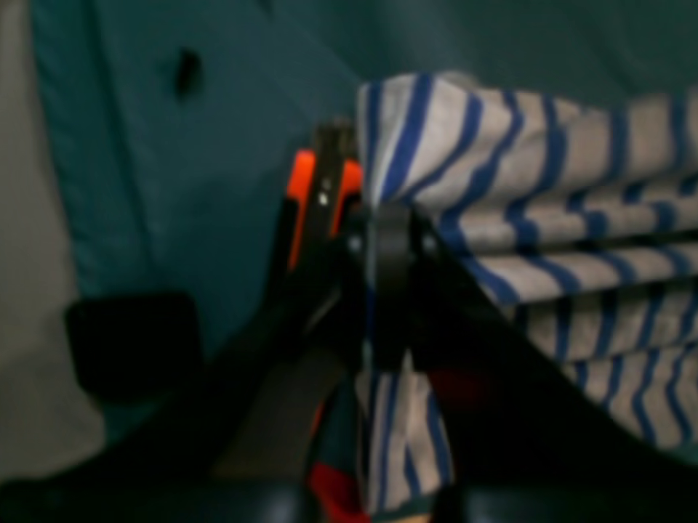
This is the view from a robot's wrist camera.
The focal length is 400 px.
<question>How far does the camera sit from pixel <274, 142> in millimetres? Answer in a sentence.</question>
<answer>It's 178 millimeters away.</answer>
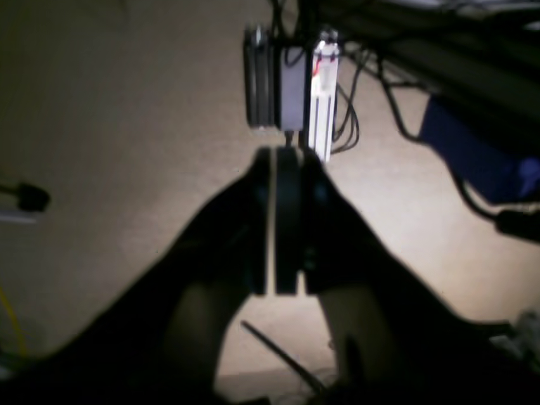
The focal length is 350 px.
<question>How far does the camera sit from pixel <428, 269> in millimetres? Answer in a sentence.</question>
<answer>It's 1293 millimeters away.</answer>
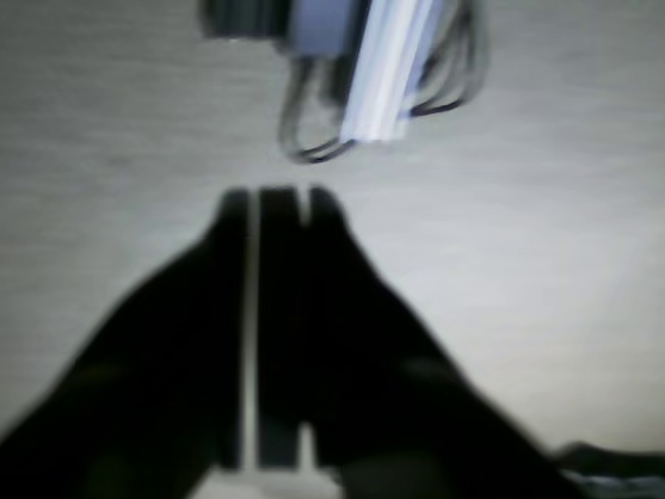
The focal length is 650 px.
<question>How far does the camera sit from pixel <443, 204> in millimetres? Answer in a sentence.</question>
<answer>It's 907 millimeters away.</answer>
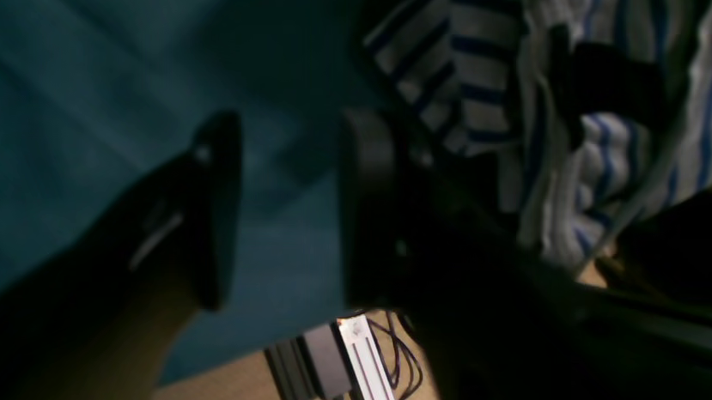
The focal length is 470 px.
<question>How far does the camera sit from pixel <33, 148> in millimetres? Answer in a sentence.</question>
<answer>It's 173 millimeters away.</answer>
